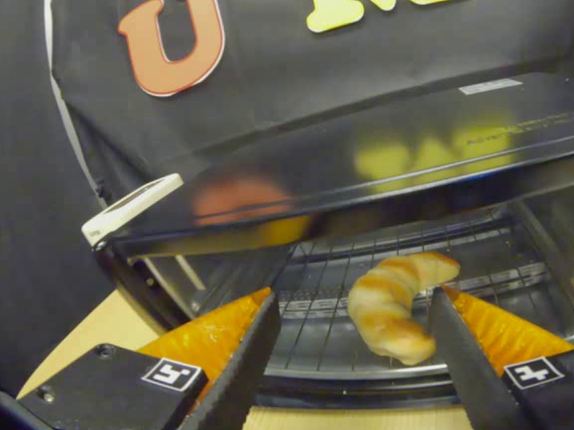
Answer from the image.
distance from the spot at pixel (102, 190) to the electric oven at (429, 204) is roughly 95.0 centimeters
The range offset of the spot at pixel (102, 190) beyond the electric oven at (429, 204) is 73.4 centimeters.
The camera depth at the spot at pixel (519, 381) is 5.7 centimeters.
In this image, the depth of the spot at pixel (543, 351) is roughly 7.0 centimeters.
A straight line from the spot at pixel (160, 95) to the spot at pixel (519, 381) would be 76.6 centimeters long.
The spot at pixel (528, 55) has a depth from the camera of 37.2 centimeters.
